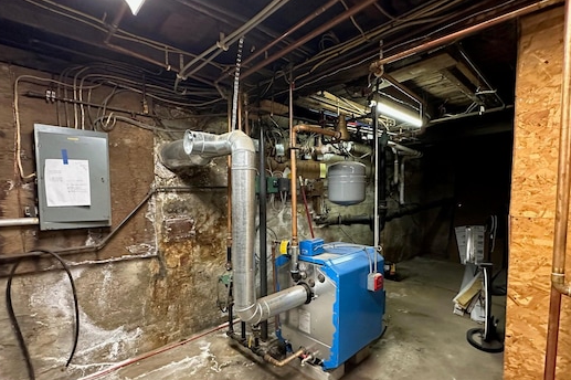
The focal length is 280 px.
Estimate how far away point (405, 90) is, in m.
2.032
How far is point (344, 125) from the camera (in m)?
2.977
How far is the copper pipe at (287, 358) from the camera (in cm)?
223.1
